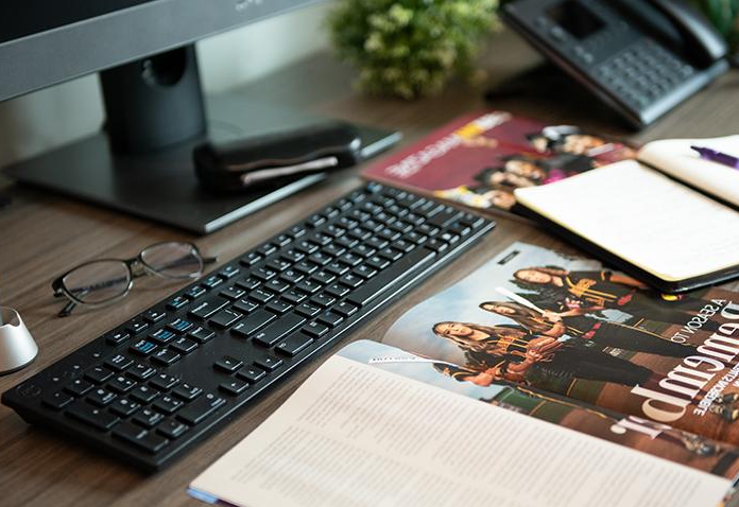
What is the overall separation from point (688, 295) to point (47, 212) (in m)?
0.64

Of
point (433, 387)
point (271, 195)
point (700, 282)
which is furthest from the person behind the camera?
point (271, 195)

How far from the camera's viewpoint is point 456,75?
1.43 m

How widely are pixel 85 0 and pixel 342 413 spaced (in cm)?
45

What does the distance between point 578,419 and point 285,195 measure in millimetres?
467

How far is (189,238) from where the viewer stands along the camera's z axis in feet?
3.24

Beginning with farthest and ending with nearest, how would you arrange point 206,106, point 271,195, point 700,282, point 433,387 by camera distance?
1. point 206,106
2. point 271,195
3. point 700,282
4. point 433,387

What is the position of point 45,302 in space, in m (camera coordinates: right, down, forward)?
(-0.28, 0.04, 0.88)

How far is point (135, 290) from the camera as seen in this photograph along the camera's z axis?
896 mm

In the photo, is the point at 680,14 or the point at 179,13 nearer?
the point at 179,13

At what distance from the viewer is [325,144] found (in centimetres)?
108

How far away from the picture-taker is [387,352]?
782mm

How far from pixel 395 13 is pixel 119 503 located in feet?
2.75

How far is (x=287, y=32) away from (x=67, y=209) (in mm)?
615

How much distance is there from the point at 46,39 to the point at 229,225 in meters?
0.25

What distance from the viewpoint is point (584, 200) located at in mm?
1001

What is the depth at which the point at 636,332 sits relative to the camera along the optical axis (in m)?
0.80

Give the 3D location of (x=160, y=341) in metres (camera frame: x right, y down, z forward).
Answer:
(-0.16, 0.07, 0.78)

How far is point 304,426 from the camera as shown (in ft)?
2.30

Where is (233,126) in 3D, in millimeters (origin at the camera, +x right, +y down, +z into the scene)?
(-164, -153, 1216)

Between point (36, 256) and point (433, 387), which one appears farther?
point (36, 256)

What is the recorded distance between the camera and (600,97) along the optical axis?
3.92 feet

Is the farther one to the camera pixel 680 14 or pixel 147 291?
pixel 680 14
